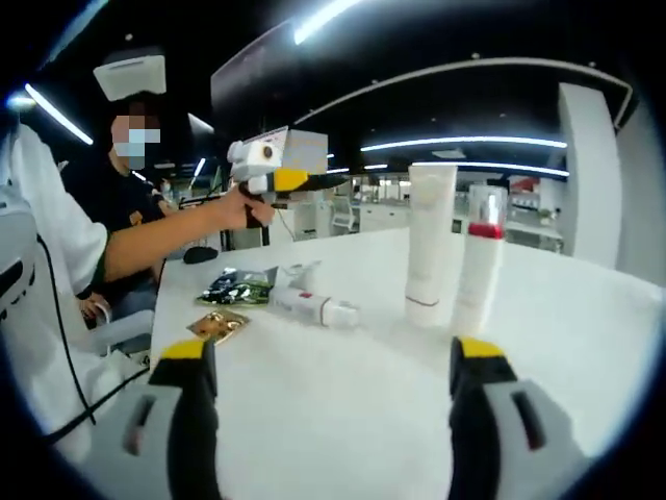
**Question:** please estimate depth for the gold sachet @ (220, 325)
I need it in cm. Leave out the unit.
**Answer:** 23.0

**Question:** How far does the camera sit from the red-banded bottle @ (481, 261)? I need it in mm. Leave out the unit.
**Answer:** 170

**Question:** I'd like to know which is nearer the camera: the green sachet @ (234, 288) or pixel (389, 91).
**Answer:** green sachet @ (234, 288)

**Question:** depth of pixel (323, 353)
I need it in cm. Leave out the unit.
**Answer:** 20.2

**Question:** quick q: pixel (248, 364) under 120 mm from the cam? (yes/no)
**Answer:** No

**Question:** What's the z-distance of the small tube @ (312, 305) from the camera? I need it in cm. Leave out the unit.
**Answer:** 25.2

